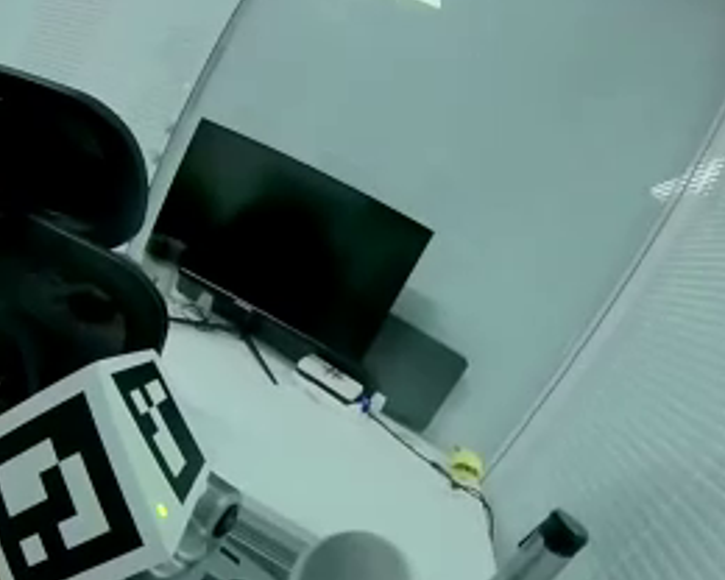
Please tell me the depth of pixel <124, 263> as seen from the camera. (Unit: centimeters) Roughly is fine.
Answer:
44
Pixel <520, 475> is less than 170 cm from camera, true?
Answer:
Yes
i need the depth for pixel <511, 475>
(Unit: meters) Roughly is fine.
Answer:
1.00
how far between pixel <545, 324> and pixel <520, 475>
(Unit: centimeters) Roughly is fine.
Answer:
40
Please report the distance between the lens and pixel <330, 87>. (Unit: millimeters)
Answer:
1130
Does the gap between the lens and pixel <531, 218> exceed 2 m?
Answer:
No
